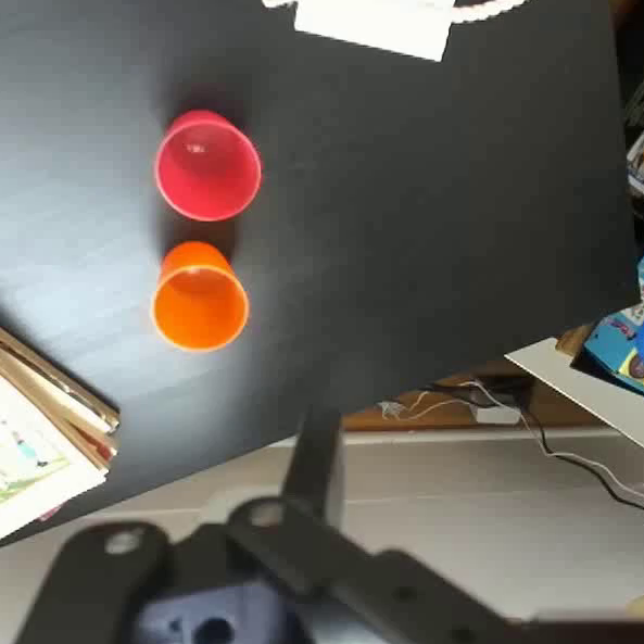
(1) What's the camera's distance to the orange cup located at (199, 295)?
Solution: roughly 0.701 metres
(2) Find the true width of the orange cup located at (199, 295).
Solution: roughly 0.080 metres
